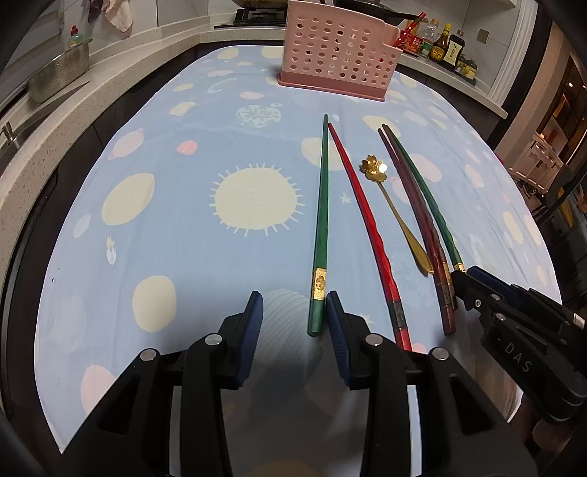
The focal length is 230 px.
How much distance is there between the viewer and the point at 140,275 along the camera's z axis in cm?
11.9

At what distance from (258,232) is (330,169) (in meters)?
0.090

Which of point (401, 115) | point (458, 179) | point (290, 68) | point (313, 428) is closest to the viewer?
point (313, 428)

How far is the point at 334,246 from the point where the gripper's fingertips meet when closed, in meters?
0.044

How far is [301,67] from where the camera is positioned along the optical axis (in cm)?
26.6

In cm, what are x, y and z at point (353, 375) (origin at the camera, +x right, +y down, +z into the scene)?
(1.9, 4.3, 6.0)

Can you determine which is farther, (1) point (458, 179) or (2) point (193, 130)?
(1) point (458, 179)

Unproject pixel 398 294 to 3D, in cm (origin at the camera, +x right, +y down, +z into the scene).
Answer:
(6.9, 3.7, 13.4)

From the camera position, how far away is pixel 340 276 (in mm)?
138

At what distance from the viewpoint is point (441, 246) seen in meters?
0.158

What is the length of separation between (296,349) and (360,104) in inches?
12.93

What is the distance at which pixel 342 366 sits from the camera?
0.072 m

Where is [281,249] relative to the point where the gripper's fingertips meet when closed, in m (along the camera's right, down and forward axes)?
(-0.008, -0.028, 0.013)

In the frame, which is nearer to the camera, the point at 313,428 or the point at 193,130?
the point at 313,428

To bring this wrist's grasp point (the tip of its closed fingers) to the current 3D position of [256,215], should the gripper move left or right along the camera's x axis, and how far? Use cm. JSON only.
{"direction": "left", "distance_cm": 2.5}

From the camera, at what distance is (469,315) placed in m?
0.130

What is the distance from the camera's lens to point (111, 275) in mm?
114

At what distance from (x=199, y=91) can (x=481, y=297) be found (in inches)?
15.14

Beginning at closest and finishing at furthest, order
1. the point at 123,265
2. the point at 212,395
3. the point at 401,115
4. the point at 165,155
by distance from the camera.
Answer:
1. the point at 212,395
2. the point at 123,265
3. the point at 165,155
4. the point at 401,115

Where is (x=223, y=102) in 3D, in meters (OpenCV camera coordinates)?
(-0.087, -0.167, 0.234)

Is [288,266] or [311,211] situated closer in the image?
[288,266]

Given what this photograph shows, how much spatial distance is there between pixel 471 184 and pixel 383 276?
0.722 ft

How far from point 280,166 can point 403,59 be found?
734 mm

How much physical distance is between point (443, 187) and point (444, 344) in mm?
168

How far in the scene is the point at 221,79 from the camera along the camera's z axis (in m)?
0.283

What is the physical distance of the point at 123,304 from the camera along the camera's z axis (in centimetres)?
10.7

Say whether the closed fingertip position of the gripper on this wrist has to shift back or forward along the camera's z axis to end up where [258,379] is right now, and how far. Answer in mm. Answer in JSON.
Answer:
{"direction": "back", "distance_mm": 30}
